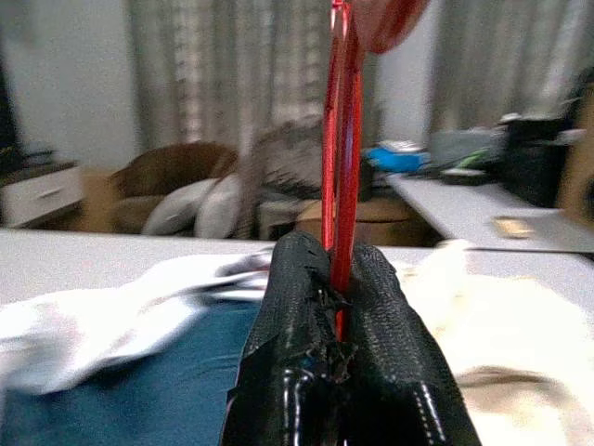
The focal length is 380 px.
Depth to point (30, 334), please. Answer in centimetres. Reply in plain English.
The distance between the lens and point (30, 334) is 25.8 cm.
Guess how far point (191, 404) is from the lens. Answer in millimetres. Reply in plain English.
From where the picture was taken, point (191, 404) is about 251 mm away.
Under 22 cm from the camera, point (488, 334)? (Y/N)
N
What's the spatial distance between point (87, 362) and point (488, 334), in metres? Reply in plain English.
Measured point to point, point (87, 362) and point (488, 334) are 0.322 m apart.
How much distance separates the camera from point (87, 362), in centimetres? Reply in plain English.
Point (87, 362) sits 28.0 cm from the camera.
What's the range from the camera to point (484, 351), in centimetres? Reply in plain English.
Along the camera's viewing axis, point (484, 351) is 28.5 cm out.
